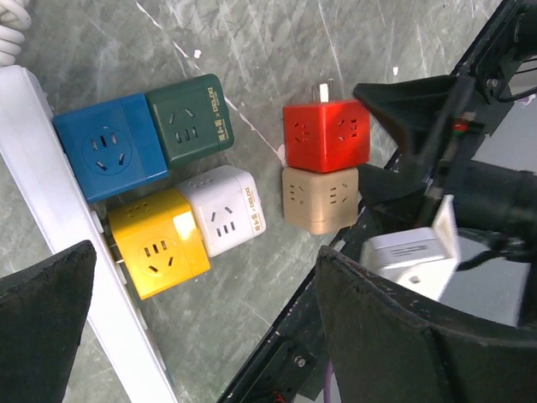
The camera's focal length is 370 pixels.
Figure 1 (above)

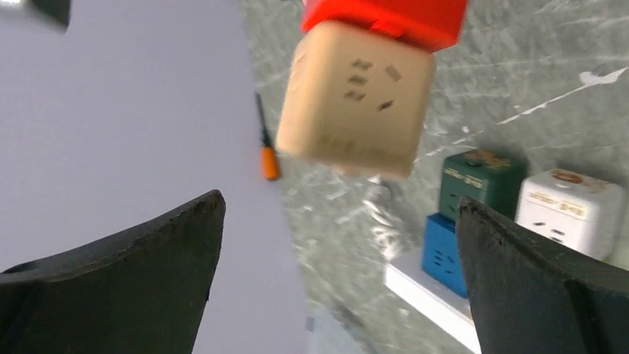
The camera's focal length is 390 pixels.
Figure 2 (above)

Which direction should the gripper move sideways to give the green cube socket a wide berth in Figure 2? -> Left.
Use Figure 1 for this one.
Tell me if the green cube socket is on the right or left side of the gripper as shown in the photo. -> Left.
